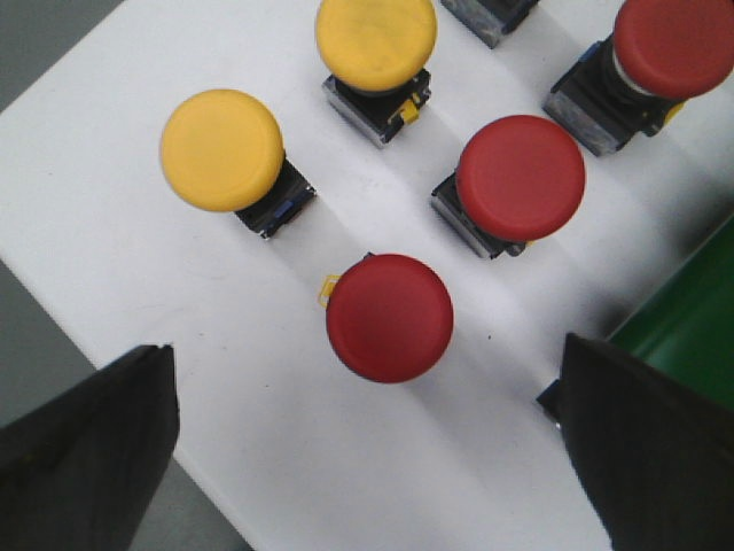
If a bug swapped left and right in a detector, which object would it wrongly call the left one, the yellow button at (223, 154) or the red button at (388, 312)?

the red button

A hand sweeping in sideways from the left side of the frame would come level with which one first, the red cap at (521, 175) or the yellow button at (223, 154)?

the yellow button

Would it be false to say the red cap at (521, 175) is to the left of the red button at (388, 312) from the camera's view?

yes

In top-left-origin pixel coordinates, would checking whether the y of the red cap at (521, 175) is below the y of the red button at (388, 312) numerically return true?

yes

